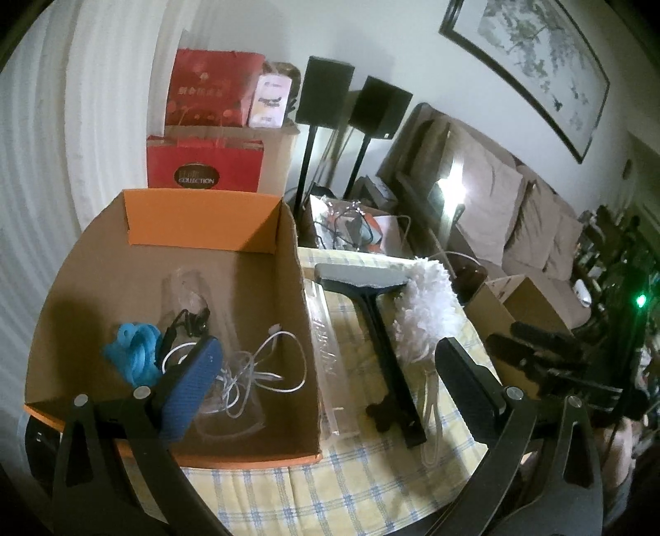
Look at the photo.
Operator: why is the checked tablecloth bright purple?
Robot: it isn't purple, it's pale yellow with bluish checks.
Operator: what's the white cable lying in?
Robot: it's lying in the open cardboard box on the table.
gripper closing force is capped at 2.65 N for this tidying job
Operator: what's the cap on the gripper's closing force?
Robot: it's capped at 2.65 N.
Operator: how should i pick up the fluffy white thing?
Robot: hold it by its handle and lift gently so the fluffy fibres don't get crushed or snagged.
Operator: Please report the distance between the lens and point (517, 134).
Robot: About 104.2 centimeters
Operator: Camera distance of point (450, 297)?
Robot: About 35.4 centimeters
Operator: which one closer to camera, point (408, 59) or the orange box located at (206, 225)?
Robot: The orange box located at (206, 225)
Operator: I'm trying to figure out if point (482, 159) or point (509, 264) is closer to the camera. Which?
Robot: Point (482, 159)
